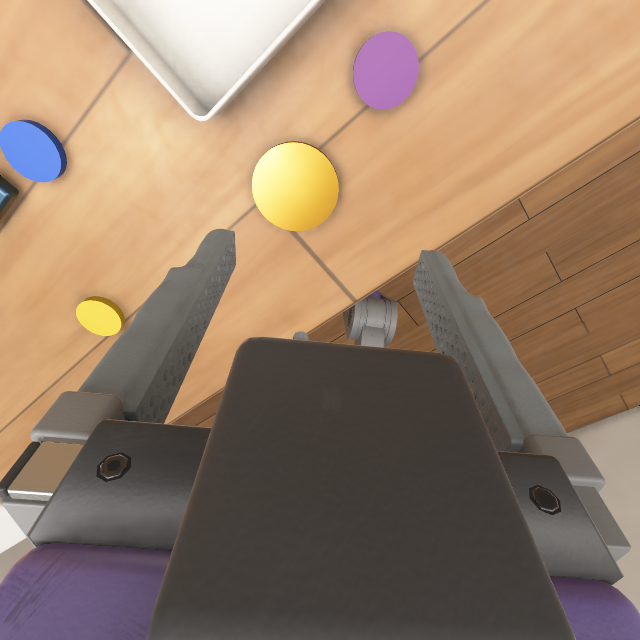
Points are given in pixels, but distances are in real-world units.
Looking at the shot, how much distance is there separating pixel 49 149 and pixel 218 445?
0.348 meters

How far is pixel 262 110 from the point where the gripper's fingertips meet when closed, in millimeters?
171

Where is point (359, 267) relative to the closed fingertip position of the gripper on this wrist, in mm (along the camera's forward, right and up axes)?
(179, 34, 21)

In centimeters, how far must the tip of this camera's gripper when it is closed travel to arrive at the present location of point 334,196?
15.4

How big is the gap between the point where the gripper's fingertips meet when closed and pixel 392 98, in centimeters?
16.5

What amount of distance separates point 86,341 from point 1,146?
0.649ft

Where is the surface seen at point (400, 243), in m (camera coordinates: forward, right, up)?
(0.330, 0.072, 0.068)

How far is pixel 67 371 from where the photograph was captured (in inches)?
17.01

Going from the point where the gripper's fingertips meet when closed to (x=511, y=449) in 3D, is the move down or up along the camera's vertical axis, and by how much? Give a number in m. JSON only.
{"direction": "down", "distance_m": 0.057}

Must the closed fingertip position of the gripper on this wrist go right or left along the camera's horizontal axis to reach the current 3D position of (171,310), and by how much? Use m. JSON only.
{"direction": "left", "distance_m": 0.046}

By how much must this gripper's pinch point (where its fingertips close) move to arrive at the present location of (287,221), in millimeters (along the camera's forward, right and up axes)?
(149, -31, 56)

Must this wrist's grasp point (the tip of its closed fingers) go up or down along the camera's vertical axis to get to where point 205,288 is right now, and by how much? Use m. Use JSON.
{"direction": "down", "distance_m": 0.018}

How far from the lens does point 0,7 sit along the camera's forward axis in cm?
24.3

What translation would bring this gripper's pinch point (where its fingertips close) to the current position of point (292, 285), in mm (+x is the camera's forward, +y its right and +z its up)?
(192, -30, 5)

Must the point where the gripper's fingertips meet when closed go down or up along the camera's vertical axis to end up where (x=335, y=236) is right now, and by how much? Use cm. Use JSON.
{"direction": "up", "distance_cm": 4.6}

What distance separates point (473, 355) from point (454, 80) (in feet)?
0.790

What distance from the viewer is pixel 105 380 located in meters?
0.083

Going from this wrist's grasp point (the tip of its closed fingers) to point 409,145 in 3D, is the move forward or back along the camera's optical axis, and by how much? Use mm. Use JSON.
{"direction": "forward", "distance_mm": 118}

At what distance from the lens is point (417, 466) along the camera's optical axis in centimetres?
3.7

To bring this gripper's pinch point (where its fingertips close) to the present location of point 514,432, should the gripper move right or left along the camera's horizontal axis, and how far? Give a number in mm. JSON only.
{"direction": "right", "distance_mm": 41}
